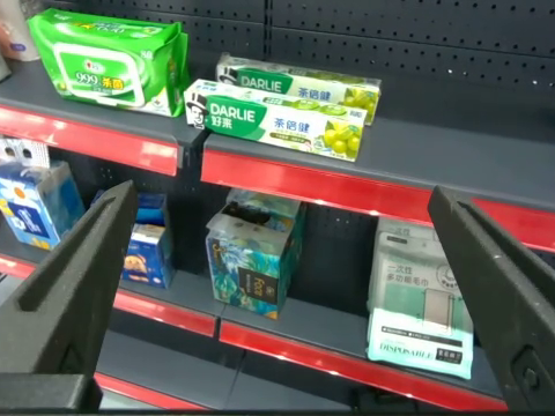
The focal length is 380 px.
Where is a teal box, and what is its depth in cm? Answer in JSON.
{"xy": [35, 191], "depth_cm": 67.5}
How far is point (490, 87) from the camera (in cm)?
57.8
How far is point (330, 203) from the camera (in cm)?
43.0
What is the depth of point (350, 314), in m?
0.726
